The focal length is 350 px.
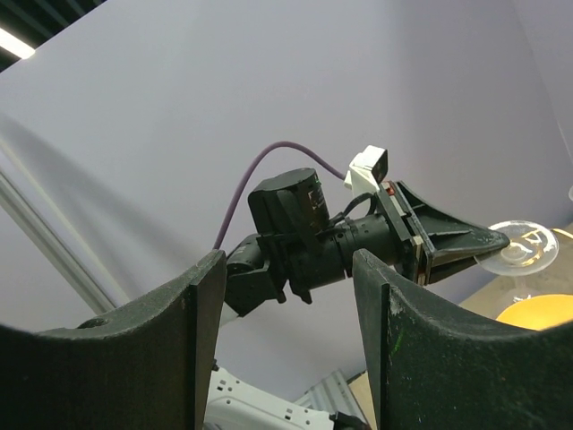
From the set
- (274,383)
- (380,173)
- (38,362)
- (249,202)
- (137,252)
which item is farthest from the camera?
(274,383)

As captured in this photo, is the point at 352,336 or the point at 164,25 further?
the point at 352,336

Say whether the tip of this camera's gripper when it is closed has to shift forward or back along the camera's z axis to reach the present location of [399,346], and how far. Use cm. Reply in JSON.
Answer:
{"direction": "back", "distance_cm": 6.4}

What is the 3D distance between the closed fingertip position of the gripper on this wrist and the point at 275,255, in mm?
207

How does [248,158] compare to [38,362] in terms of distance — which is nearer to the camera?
[38,362]

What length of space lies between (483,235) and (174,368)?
1.084 ft

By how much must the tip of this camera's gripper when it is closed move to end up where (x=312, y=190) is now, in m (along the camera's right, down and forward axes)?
(0.019, -0.043, 0.176)

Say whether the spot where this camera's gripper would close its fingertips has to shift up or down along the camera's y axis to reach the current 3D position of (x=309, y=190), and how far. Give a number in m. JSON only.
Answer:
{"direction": "up", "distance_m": 0.043}

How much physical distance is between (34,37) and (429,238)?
3.064m

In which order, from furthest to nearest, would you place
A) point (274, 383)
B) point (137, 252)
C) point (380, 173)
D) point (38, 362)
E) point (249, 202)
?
point (274, 383), point (137, 252), point (380, 173), point (249, 202), point (38, 362)

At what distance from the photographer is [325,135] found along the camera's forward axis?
2.426 ft

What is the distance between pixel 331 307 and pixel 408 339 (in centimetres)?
73.8

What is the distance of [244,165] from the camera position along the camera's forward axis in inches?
28.84

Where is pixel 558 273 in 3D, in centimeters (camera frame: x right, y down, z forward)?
(54.1, 11.0, 70.7)

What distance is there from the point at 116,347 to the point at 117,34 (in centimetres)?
77.4

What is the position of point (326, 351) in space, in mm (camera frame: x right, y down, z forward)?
(78, 305, 814)

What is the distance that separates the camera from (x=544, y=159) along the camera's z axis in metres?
0.816

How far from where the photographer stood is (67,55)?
660 mm

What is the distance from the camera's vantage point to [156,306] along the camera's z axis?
0.284 feet

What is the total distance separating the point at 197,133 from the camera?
70.9cm

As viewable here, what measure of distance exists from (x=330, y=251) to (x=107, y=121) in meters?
0.572

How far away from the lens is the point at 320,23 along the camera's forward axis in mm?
699

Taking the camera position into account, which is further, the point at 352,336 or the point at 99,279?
the point at 352,336

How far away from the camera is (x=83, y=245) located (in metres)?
0.712

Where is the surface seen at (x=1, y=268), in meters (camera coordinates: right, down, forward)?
(-0.580, 0.096, 0.691)

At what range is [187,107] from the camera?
0.699 meters

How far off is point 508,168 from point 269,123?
56.2 centimetres
